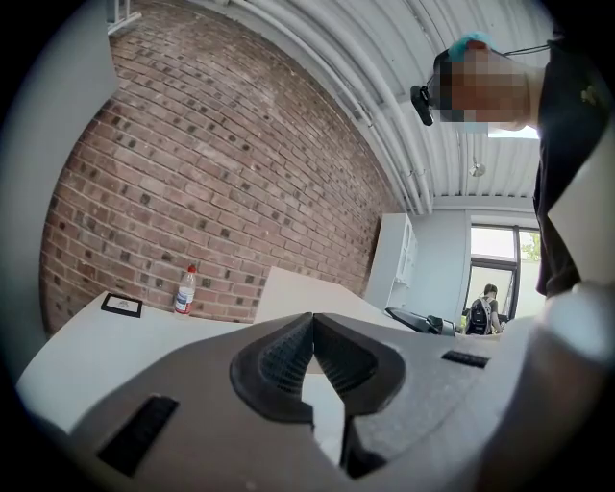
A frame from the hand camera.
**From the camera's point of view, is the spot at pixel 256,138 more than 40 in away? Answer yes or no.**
No

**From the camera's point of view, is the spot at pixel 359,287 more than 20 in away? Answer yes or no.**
Yes

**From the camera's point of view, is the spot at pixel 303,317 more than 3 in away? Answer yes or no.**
Yes

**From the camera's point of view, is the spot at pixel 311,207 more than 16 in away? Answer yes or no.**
Yes

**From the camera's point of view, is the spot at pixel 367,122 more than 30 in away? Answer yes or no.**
Yes

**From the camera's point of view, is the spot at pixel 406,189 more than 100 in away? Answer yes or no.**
No

